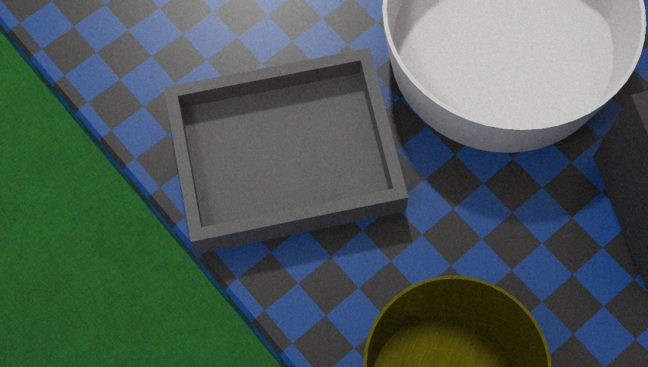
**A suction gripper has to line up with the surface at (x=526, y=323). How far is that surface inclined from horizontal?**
about 88 deg

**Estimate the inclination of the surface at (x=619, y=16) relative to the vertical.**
about 9 deg

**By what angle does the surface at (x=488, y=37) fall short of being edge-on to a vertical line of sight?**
about 90 deg

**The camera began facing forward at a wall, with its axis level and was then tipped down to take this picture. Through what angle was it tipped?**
about 69 deg

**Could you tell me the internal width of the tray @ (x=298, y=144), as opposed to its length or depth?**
about 6.1 centimeters

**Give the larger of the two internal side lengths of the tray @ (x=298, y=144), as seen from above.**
about 8.0 centimeters

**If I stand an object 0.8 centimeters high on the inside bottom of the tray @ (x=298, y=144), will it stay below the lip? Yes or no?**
yes

